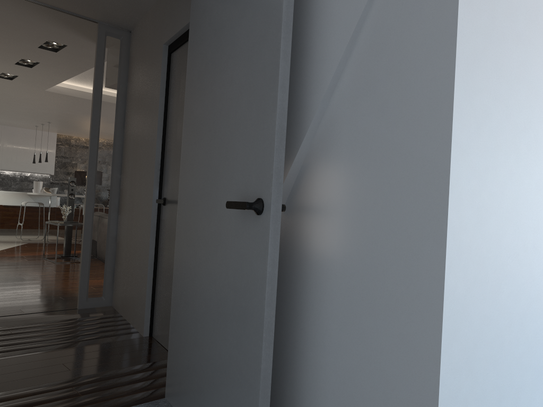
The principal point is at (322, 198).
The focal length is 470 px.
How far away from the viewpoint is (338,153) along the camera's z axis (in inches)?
61.4

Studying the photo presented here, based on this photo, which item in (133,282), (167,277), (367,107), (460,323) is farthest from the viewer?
(133,282)

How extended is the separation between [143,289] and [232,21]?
2226mm

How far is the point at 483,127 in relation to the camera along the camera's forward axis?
1.25 m

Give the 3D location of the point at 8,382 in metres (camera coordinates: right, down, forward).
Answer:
(-1.60, 0.93, 2.37)

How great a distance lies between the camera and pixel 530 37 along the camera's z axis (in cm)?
139

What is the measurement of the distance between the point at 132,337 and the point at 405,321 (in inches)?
103

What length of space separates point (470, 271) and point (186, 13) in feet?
8.38

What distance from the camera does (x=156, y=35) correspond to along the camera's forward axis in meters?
3.52

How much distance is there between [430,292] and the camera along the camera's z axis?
120cm

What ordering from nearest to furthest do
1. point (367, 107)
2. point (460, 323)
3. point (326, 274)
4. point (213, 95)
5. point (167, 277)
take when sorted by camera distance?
point (460, 323) → point (367, 107) → point (326, 274) → point (213, 95) → point (167, 277)

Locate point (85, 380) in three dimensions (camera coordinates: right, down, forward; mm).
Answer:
(-1246, 955, 2448)

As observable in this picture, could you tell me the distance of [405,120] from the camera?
1311mm

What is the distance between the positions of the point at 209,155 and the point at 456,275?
1236 millimetres

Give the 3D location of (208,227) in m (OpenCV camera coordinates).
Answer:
(-0.48, 0.12, 1.97)

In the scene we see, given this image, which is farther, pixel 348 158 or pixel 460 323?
pixel 348 158

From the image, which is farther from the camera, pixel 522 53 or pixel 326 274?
pixel 326 274

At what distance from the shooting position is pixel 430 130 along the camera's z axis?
123cm

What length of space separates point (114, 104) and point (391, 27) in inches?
138

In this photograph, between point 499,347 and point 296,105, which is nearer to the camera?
point 499,347

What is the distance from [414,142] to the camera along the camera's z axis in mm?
1279

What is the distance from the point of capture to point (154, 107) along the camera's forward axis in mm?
3441

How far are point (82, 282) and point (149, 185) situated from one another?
1.29 m
